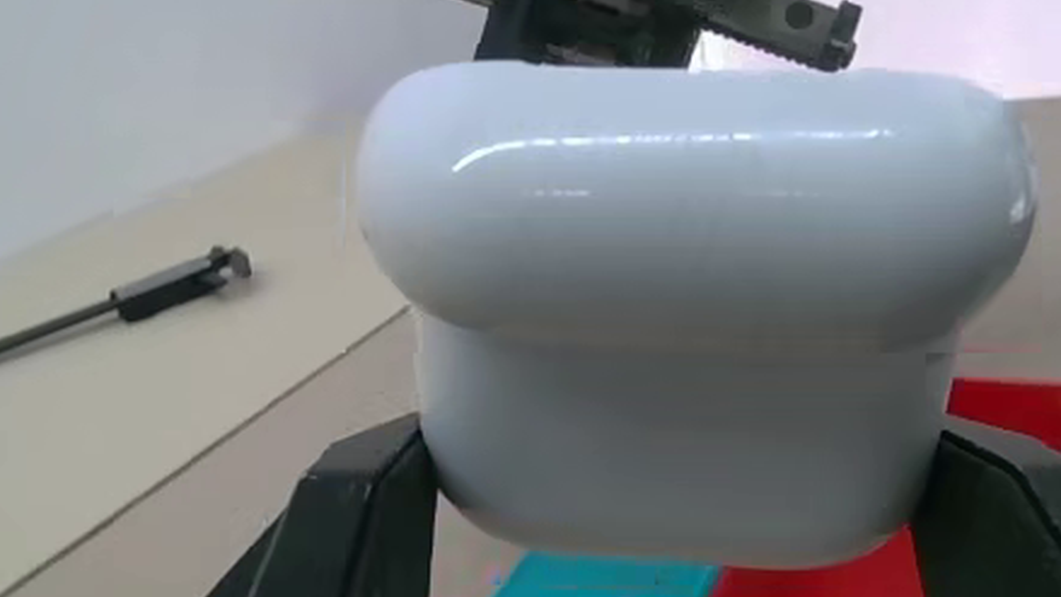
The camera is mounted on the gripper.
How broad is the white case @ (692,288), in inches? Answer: I'd estimate 1.7 in.
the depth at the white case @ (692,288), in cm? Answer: About 7.0 cm.
